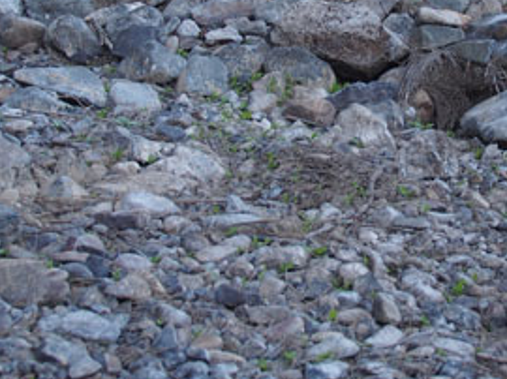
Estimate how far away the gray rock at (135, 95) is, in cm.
476.6
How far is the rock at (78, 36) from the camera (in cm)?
559.4
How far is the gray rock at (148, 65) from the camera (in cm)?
528.1
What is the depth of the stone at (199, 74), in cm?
522.1
